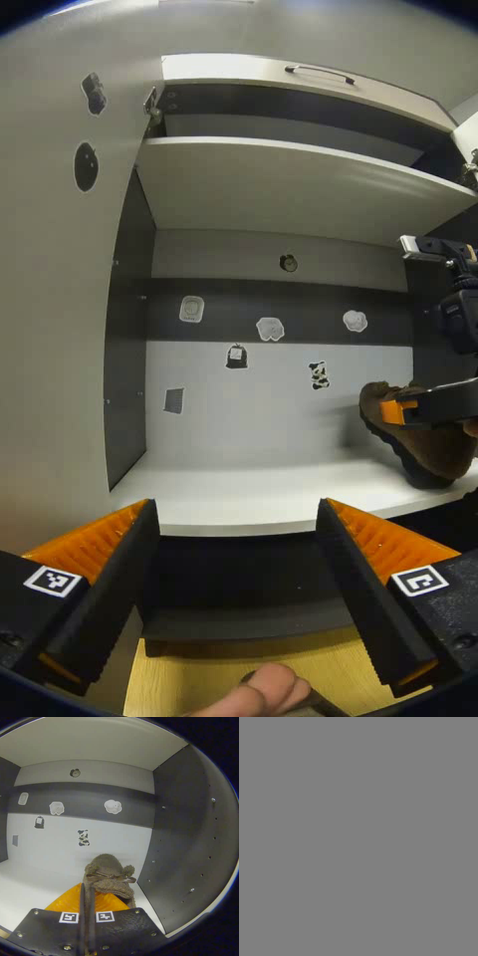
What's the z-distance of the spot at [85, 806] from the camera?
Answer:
~10.5 in
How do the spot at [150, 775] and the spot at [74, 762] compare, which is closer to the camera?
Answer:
the spot at [74, 762]
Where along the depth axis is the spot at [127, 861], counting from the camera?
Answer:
~12.4 in
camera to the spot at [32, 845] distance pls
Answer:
~9.7 in
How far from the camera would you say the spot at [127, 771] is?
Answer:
~10.9 in
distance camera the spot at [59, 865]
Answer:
~10.8 in
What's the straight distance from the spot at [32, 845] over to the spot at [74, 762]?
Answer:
~13.2 in
